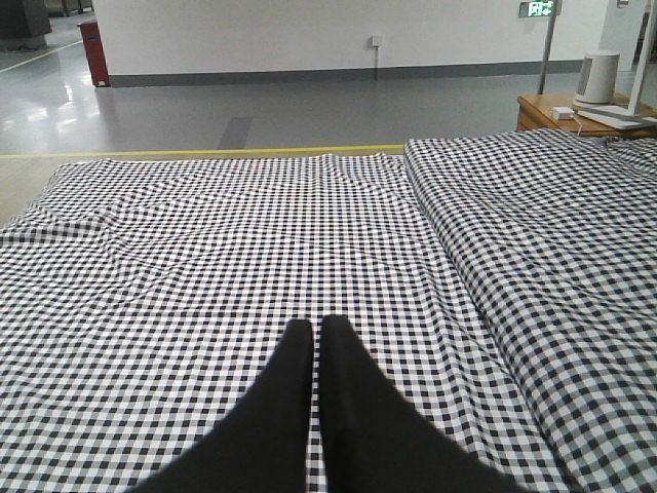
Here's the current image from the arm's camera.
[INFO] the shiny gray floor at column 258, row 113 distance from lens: 3.88 m
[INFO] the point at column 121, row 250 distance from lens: 1.07 m
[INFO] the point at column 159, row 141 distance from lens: 3.37 m
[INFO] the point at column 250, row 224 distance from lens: 1.16 m
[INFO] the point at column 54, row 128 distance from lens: 3.70 m
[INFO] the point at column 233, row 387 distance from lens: 0.72 m
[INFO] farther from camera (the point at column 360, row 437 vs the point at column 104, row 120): The point at column 104, row 120
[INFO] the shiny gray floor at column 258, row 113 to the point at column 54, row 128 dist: 1.46 m
